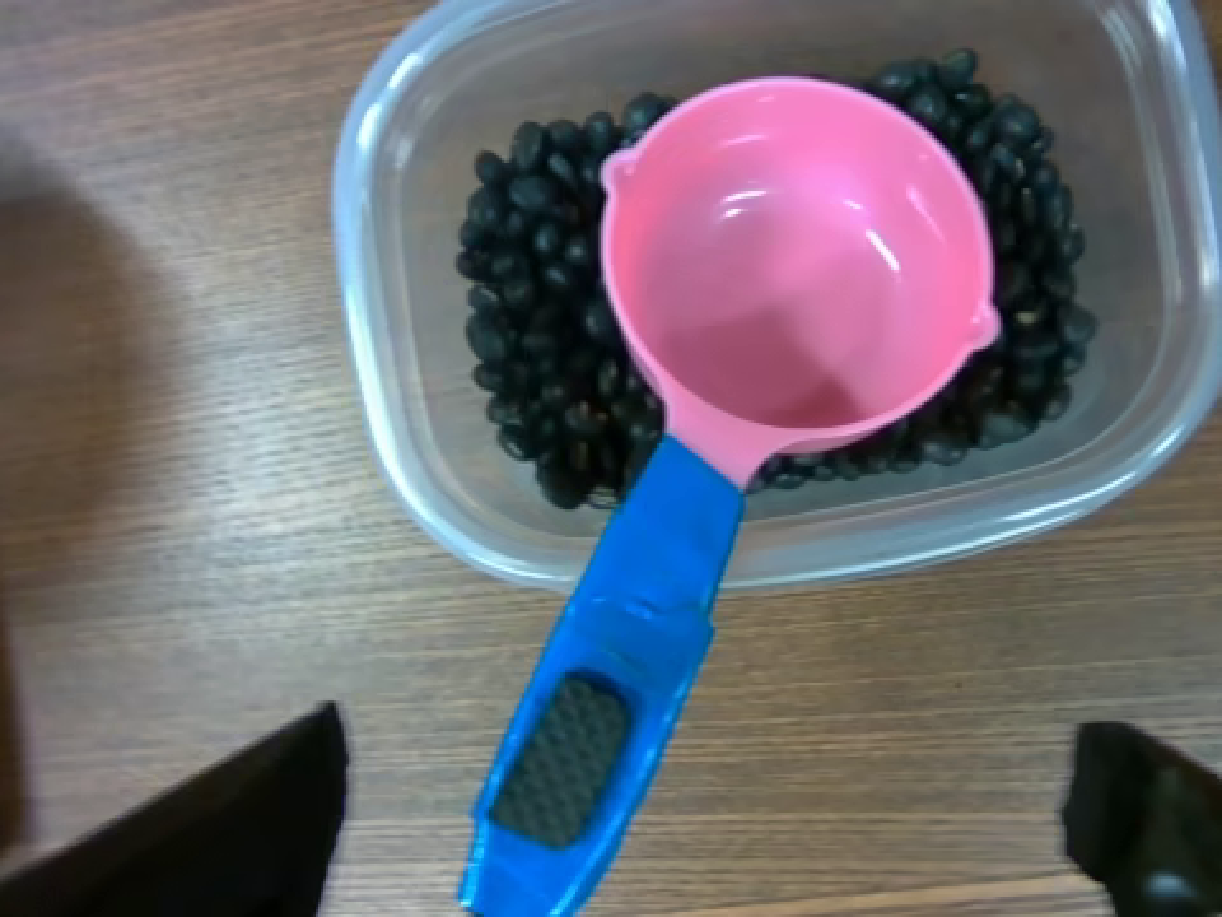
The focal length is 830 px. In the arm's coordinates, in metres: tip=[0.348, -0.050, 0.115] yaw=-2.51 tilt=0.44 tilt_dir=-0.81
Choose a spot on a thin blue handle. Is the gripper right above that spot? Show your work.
Thin blue handle: at (630, 640)
Spot straight below the gripper: (750, 590)
Gap right in the picture ≈ -0.016 m
Gap up in the picture ≈ 0.005 m (measured in the arm's xy plane; from this camera angle, the point appears below the landing spot)
Picture right, in the arm's axes = (cos(yaw), sin(yaw)) = (cos(-2.51), sin(-2.51)) = (-0.807, -0.590)
Picture up, in the arm's axes = (-sin(yaw), cos(yaw)) = (0.590, -0.807)
Move = gap right * picture right + gap up * picture up = -0.016 * (-0.807, -0.590) + 0.005 * (0.590, -0.807) = (0.016, 0.005) m
Target = tip + move = (0.348, -0.050) + (0.016, 0.005) = (0.364, -0.045) m
Distance to move = sqrt(0.016^2 + 0.005^2) = 0.017 m
Lined up (within 0.02 m)? 0.017 < 0.02, so yes
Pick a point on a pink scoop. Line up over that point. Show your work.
Pink scoop: at (798, 263)
Spot straight below the gripper: (750, 590)
Gap right in the picture ≈ 0.011 m
Gap up in the picture ≈ 0.076 m
Picture right, in the arm's axes = (cos(yaw), sin(yaw)) = (cos(-2.51), sin(-2.51)) = (-0.807, -0.590)
Picture up, in the arm's axes = (-sin(yaw), cos(yaw)) = (0.590, -0.807)
Move = gap right * picture right + gap up * picture up = 0.011 * (-0.807, -0.590) + 0.076 * (0.590, -0.807) = (0.036, -0.068) m
Target = tip + move = (0.348, -0.050) + (0.036, -0.068) = (0.384, -0.118) m
Distance to move = sqrt(0.036^2 + (-0.068)^2) = 0.077 m
Lined up before moving (within 0.02 m)? 0.077 >= 0.02, so no
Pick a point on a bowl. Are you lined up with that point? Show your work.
Bowl: at (500, 62)
Spot straight below the gripper: (750, 590)
Gap right in the picture ≈ -0.047 m
Gap up in the picture ≈ 0.112 m
Picture right, in the arm's axes = (cos(yaw), sin(yaw)) = (cos(-2.51), sin(-2.51)) = (-0.807, -0.590)
Picture up, in the arm's axes = (-sin(yaw), cos(yaw)) = (0.590, -0.807)
Move = gap right * picture right + gap up * picture up = -0.047 * (-0.807, -0.590) + 0.112 * (0.590, -0.807) = (0.104, -0.063) m
Target = tip + move = (0.348, -0.050) + (0.104, -0.063) = (0.452, -0.113) m
Distance to move = sqrt(0.104^2 + (-0.063)^2) = 0.122 m
Lined up (within 0.02 m)? 0.122 >= 0.02, so no
